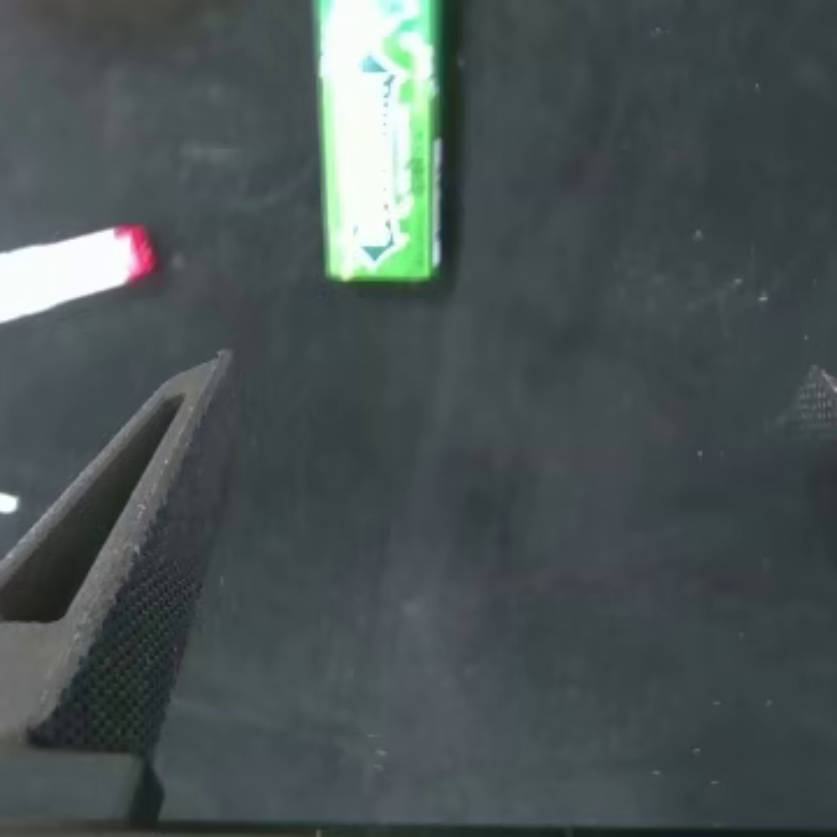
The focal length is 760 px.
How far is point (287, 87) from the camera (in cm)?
20.0
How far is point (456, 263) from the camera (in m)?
0.215
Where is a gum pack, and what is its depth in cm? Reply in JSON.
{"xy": [382, 142], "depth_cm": 18.7}
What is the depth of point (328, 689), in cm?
26.8
